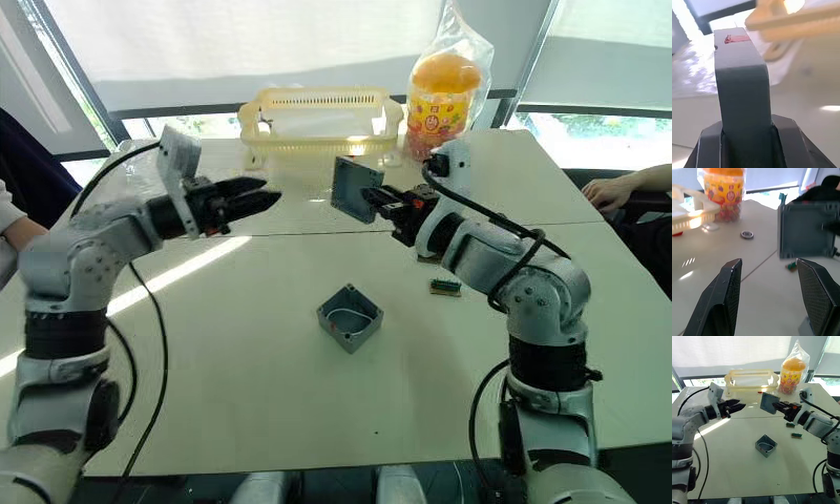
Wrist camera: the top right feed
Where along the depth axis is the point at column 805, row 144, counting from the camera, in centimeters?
7.6
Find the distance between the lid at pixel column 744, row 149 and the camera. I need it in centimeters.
8.4
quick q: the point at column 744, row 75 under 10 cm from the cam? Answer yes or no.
yes
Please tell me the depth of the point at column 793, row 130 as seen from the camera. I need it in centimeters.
8.3
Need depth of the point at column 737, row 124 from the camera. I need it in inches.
3.3
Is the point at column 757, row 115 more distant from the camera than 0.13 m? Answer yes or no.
no
